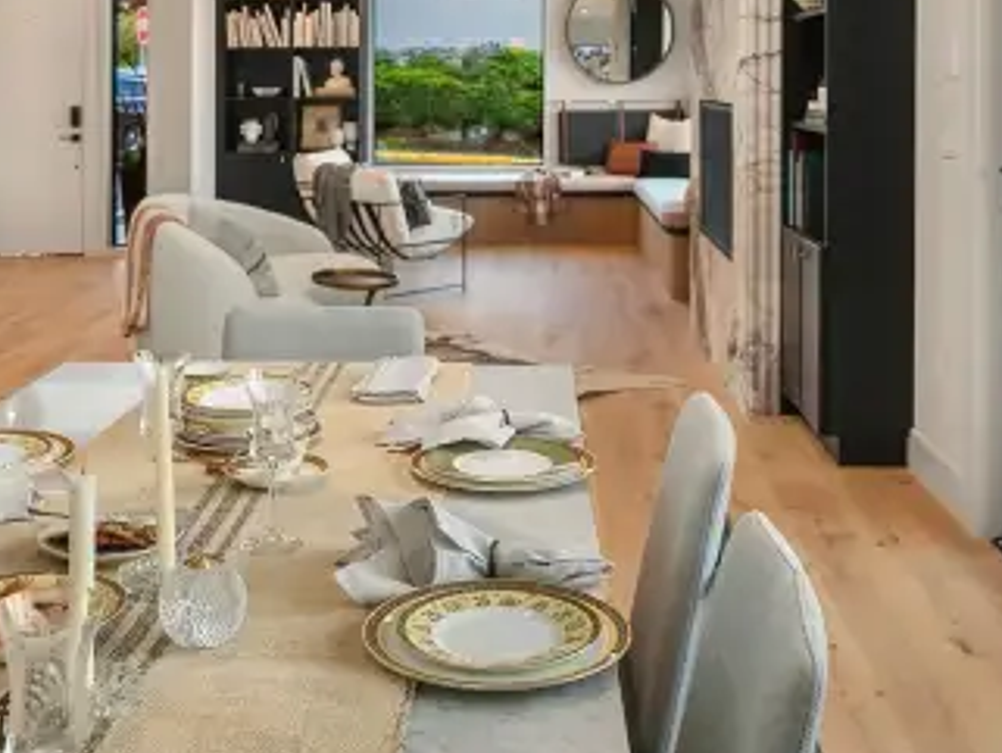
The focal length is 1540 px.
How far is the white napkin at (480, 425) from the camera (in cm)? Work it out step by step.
Edge pixels: (386, 430), (579, 426)
True span ≈ 28.7 cm
Apparent span = √((579 − 386)² + (430 − 426)²) = 193 px
Depth = focal length × true span ÷ apparent span = 1540 × 28.7 ÷ 193 = 229.0 cm
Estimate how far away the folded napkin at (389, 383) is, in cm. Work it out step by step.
Edge pixels: (352, 387), (433, 381)
True span ≈ 14.2 cm
Apparent span = √((433 − 352)² + (387 − 381)²) = 81 px
Depth = focal length × true span ÷ apparent span = 1540 × 14.2 ÷ 81 = 270.0 cm
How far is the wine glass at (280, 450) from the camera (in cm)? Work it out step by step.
Edge pixels: (276, 377), (282, 549)
True span ≈ 21.2 cm
Apparent span = √((282 − 276)² + (549 − 377)²) = 172 px
Depth = focal length × true span ÷ apparent span = 1540 × 21.2 ÷ 172 = 189.8 cm
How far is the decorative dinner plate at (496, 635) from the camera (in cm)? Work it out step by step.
Edge pixels: (361, 635), (630, 637)
True span ≈ 24.6 cm
Apparent span = √((630 − 361)² + (637 − 635)²) = 269 px
Depth = focal length × true span ÷ apparent span = 1540 × 24.6 ÷ 269 = 140.8 cm
